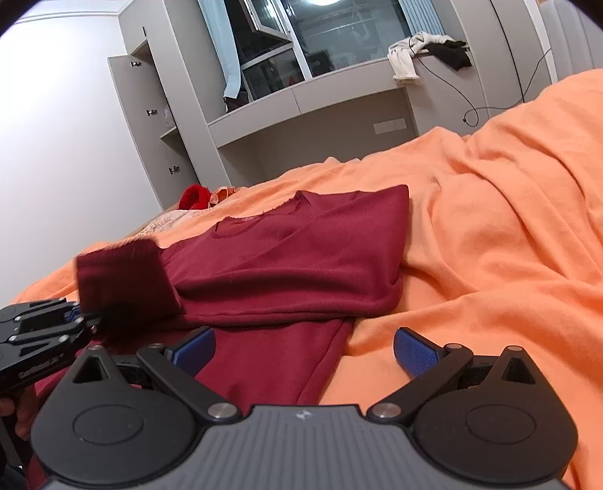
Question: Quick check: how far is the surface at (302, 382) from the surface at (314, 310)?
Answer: 6.4 centimeters

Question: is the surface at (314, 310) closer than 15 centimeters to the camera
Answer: No

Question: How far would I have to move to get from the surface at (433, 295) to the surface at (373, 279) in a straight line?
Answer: 4.8 centimeters

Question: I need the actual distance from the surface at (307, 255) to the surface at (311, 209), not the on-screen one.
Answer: 13.3 centimeters

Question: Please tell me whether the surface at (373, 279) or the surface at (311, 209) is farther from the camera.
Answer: The surface at (311, 209)

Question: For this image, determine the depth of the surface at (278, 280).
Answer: 24.3 centimeters

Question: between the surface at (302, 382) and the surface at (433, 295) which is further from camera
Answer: The surface at (433, 295)

